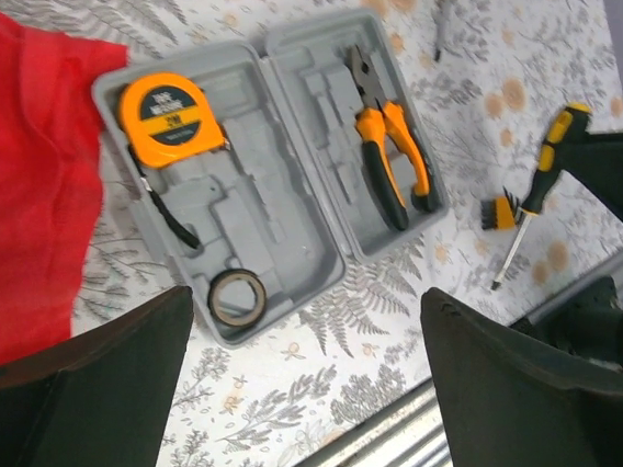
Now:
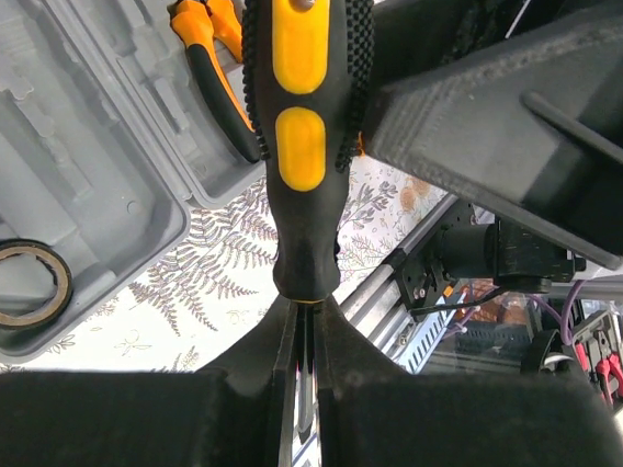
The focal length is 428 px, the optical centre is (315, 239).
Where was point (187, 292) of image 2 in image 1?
[335, 322]
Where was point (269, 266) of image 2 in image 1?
[401, 314]
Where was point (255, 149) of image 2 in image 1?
[403, 220]
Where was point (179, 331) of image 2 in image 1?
[325, 351]
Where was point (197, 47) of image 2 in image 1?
[372, 143]
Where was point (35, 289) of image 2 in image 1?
[244, 303]
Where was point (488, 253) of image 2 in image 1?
[620, 337]
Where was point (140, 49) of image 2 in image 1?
[332, 144]
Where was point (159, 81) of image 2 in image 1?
[341, 167]
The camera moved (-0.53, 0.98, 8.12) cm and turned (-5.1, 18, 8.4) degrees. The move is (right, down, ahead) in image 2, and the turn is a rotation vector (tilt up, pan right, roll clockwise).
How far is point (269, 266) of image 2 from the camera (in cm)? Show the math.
Same point in image 1: (401, 314)
Lens distortion: small
Without the rotation = (401, 314) rotated by (5.1, -18, -8.4) degrees = (272, 271)
Parallax in y = 271 − 266 = 5 px, too small to triangulate
Estimated depth ≈ 32.9 cm
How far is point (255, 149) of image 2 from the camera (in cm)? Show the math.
Same point in image 1: (403, 220)
Lens distortion: small
Without the rotation = (403, 220) rotated by (5.1, -18, -8.4) degrees = (261, 179)
Parallax in y = 179 − 149 = 30 px
Pixels from centre = 179 − 239 = -60 px
Depth = (focal length × move down − pixels from centre × move ahead) / parallax = (428 × 0.98 − (-60) × 8.12) / 30 = (419.44 − (-487.2)) / 30 = 906.64 / 30 = 30.2 cm
